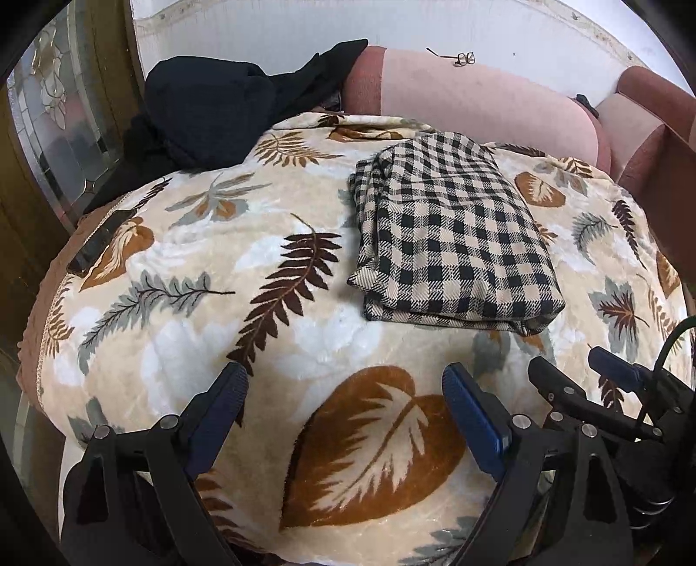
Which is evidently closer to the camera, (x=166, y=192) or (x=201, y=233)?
(x=201, y=233)

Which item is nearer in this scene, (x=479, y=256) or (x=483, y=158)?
(x=479, y=256)

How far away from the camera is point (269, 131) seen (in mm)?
473

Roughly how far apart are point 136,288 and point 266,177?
251mm

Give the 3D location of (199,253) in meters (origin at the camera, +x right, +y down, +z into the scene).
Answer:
(-0.174, -0.045, 0.282)

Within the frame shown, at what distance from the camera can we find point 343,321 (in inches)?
9.06

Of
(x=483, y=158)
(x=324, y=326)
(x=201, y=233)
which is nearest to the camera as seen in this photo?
(x=324, y=326)

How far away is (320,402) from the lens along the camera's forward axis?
187mm

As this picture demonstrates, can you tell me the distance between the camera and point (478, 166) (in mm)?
319

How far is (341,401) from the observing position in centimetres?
18.7

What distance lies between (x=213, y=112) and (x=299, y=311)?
0.419 metres

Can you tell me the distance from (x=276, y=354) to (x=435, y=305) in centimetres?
13.3

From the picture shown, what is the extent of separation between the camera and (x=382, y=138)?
48.7cm

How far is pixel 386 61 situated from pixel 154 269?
65.1 cm

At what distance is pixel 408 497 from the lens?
0.468 ft

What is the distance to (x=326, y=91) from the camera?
497mm

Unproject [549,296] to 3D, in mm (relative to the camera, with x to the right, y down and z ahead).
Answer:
(164, 4, 171)

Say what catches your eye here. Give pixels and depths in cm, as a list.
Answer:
- blanket (183, 271): 26.8 cm
- pink cushion (474, 100): 45.4 cm
